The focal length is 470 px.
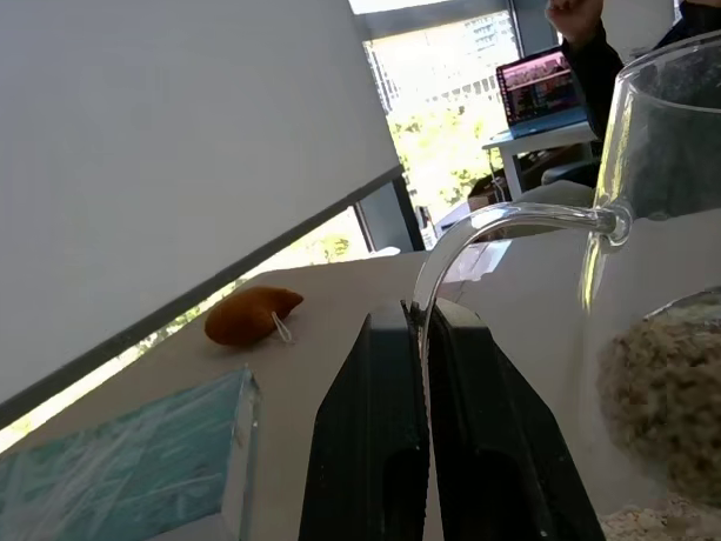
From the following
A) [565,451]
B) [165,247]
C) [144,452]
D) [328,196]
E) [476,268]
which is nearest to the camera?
[565,451]

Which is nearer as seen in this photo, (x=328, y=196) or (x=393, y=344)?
(x=393, y=344)

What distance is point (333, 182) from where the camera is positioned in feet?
3.635

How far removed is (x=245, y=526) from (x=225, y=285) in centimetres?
62.6

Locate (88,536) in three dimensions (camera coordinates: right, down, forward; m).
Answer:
(-0.148, 0.146, 0.250)

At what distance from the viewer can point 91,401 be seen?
1.622 feet

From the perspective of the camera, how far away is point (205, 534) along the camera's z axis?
0.767 feet

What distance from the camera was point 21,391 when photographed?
1.956ft

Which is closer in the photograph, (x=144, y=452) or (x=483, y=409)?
(x=483, y=409)

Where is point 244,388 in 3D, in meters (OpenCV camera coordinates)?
(-0.091, 0.093, 0.363)

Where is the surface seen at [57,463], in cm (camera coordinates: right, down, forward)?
(-23.2, 14.8, 35.0)

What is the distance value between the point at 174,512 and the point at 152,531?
13 mm

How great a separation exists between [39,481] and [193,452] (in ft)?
0.457

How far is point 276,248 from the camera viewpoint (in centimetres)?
95.0

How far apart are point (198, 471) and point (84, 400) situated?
31.1 centimetres

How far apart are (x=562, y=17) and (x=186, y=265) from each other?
0.826 metres

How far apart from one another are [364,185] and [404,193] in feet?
0.819

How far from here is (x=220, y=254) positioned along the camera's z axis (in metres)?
0.843

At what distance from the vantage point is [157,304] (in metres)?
0.746

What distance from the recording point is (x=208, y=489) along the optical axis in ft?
0.821

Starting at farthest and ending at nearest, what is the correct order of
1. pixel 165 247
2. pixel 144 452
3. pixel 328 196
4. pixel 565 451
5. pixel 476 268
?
pixel 328 196 → pixel 165 247 → pixel 476 268 → pixel 144 452 → pixel 565 451

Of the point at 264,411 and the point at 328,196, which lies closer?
the point at 264,411

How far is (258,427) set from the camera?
34.9cm
